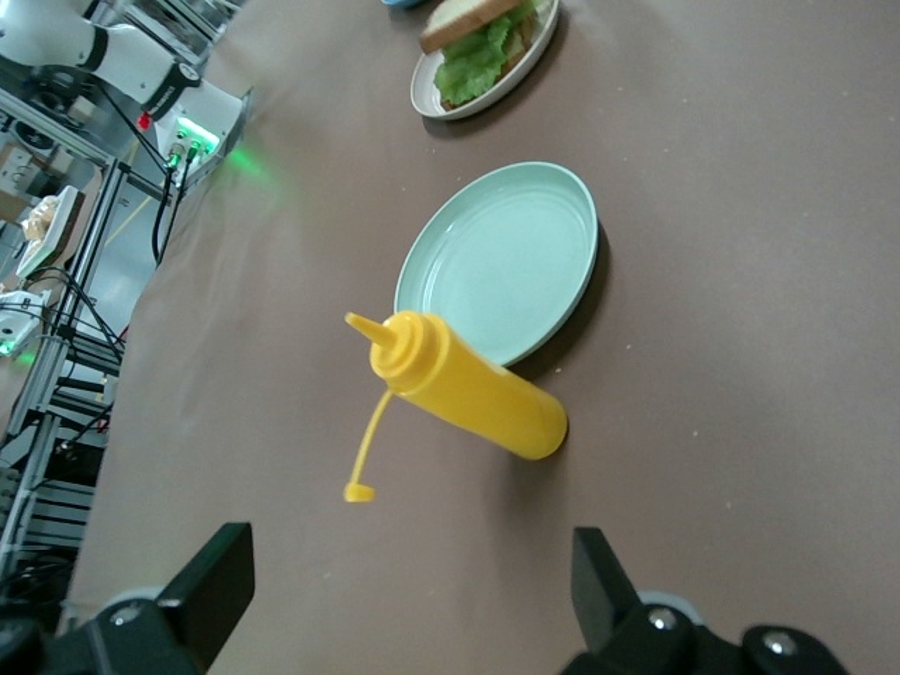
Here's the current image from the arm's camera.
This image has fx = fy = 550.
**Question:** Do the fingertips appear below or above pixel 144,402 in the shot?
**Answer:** Below.

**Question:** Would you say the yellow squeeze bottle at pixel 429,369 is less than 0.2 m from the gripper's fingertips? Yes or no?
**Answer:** Yes.

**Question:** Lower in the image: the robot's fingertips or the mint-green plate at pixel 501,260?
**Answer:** The robot's fingertips.

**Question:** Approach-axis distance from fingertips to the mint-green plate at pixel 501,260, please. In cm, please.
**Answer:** About 31.4 cm.

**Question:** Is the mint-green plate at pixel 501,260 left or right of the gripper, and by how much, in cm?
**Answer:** 5.4 cm to the right.

